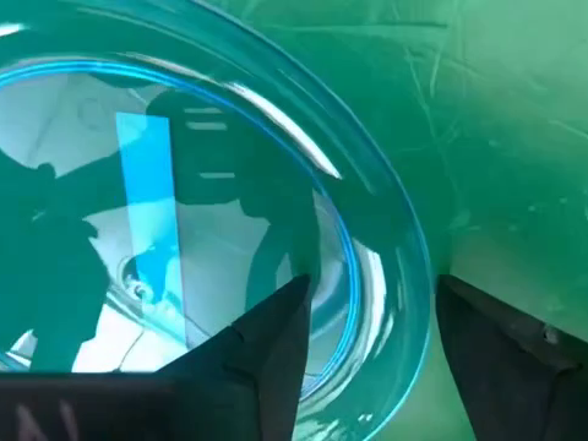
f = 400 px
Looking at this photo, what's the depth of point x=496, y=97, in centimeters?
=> ~8.7 cm
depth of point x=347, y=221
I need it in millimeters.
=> ~100 mm
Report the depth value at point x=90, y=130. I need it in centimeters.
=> ~9.7 cm
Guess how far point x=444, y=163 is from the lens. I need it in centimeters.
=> ~9.6 cm
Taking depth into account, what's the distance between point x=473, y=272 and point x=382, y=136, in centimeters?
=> ~4.9 cm
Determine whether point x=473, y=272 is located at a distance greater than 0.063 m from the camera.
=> Yes
